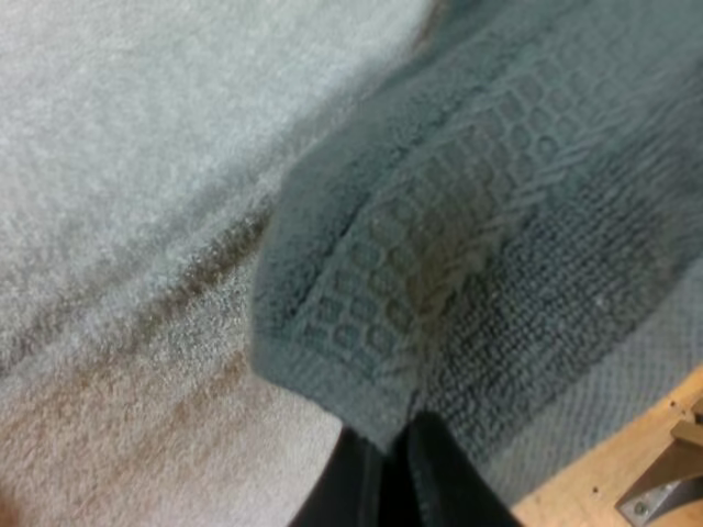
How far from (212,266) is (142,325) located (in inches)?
1.77

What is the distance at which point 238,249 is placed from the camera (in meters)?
0.34

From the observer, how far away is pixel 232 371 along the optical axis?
1.127ft

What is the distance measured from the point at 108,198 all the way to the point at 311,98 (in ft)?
0.37

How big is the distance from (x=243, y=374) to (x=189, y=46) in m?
0.17

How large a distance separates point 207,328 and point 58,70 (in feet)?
0.47

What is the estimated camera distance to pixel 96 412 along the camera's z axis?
1.091 feet

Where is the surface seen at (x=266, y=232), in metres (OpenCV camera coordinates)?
(-0.051, -0.022, 0.344)

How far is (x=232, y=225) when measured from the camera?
341 mm

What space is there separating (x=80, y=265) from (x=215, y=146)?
0.09 metres

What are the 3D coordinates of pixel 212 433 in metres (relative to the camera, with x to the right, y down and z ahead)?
(-0.078, 0.081, 0.343)

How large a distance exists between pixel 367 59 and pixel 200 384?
0.618ft

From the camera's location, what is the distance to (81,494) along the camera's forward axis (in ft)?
1.09

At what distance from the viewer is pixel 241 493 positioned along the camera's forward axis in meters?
0.35

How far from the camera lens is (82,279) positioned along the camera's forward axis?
329 millimetres

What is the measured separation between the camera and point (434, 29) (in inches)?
14.05

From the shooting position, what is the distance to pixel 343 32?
0.35 meters

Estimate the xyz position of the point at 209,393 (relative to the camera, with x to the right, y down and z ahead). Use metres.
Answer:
(-0.080, 0.060, 0.342)
